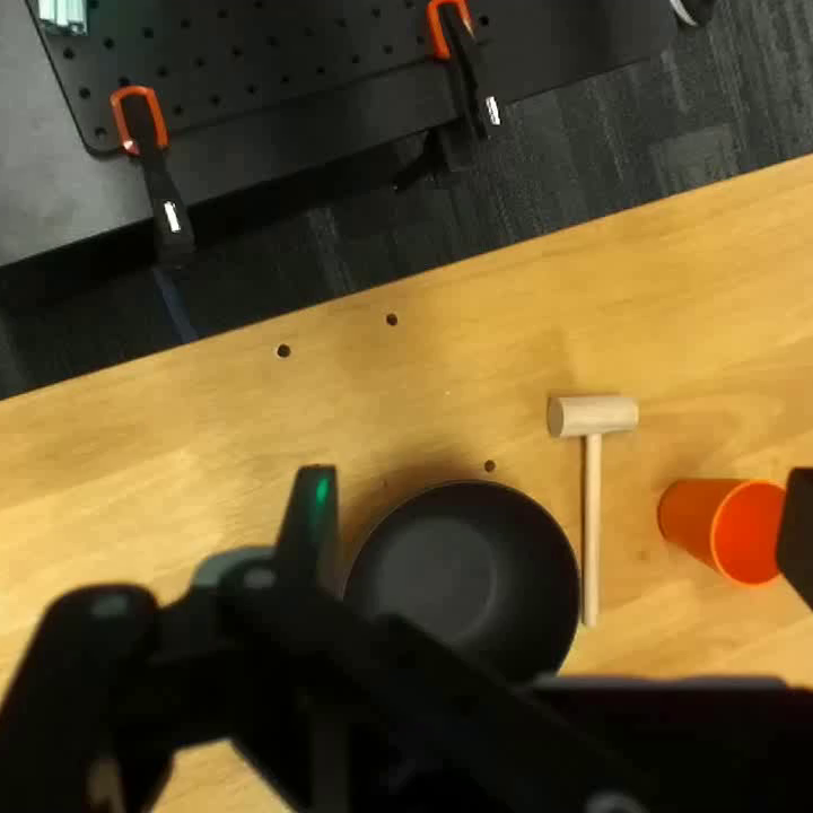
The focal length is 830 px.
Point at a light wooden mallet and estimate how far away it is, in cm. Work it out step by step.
Location: (589, 416)
Edge pixels: (593, 396), (593, 624)
Size in pixels = 624 - 396 = 228 px
Physical size: about 18.3 cm
Depth = focal length * physical size / size in pixels = 830 * 18.3 / 228 = 66.6 cm
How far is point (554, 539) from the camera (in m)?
0.585
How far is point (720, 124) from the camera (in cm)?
162.5
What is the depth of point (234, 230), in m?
1.387
